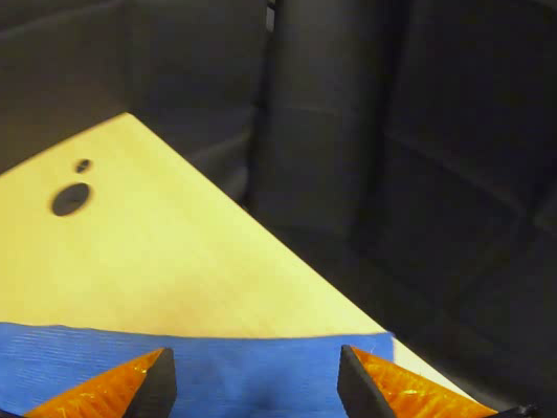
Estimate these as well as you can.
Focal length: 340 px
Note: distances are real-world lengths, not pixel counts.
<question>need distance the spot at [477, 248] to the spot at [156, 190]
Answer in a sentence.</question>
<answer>The distance of the spot at [477, 248] from the spot at [156, 190] is about 54.7 centimeters.</answer>
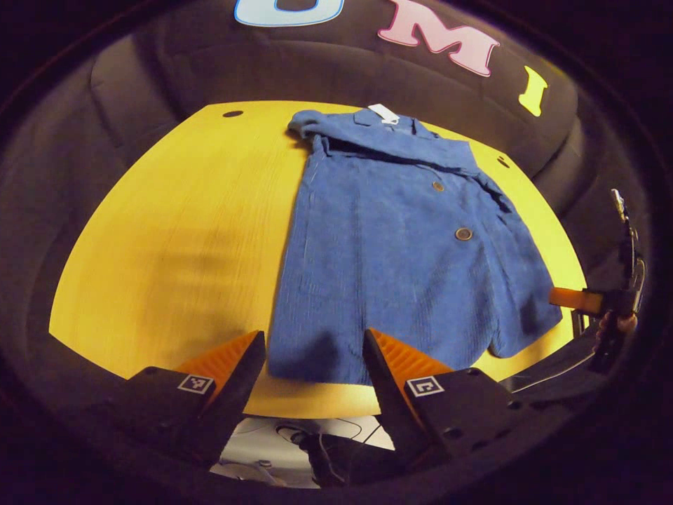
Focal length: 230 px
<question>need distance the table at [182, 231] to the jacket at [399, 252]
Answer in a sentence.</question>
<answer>The distance of the table at [182, 231] from the jacket at [399, 252] is about 23.1 centimeters.</answer>
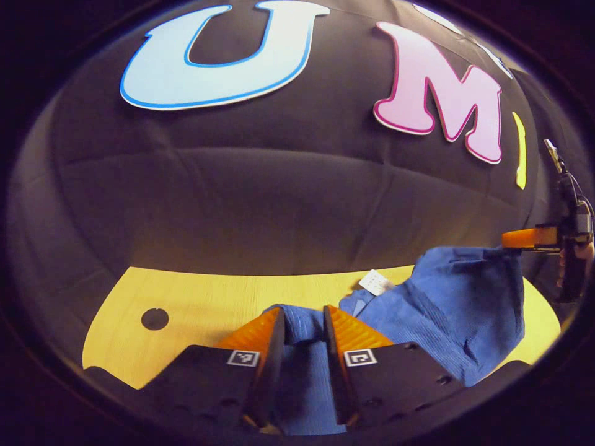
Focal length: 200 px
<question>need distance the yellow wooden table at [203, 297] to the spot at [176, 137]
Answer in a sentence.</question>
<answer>The distance of the yellow wooden table at [203, 297] from the spot at [176, 137] is about 33.3 centimeters.</answer>
